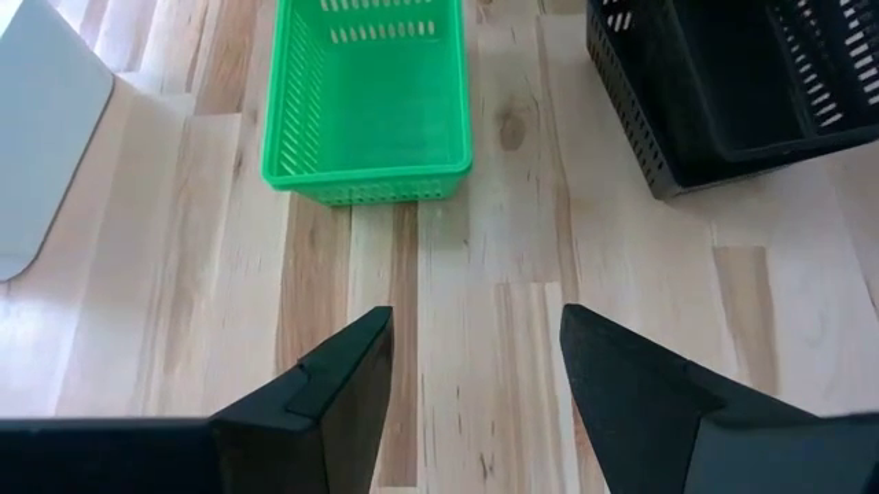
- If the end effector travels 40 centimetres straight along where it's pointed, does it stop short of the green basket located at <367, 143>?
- no
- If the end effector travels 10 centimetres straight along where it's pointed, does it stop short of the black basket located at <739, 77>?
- yes
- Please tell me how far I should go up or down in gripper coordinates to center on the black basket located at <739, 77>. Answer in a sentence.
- The TCP, moving up or down in the tool frame to center on the black basket located at <739, 77>, needs to go 6.4 centimetres up.
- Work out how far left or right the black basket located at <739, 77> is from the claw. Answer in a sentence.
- The left/right gap between the gripper fingers and the black basket located at <739, 77> measures 19.3 centimetres right.
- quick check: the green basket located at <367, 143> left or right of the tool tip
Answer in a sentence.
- Relative to my fingers, the green basket located at <367, 143> is on my left.
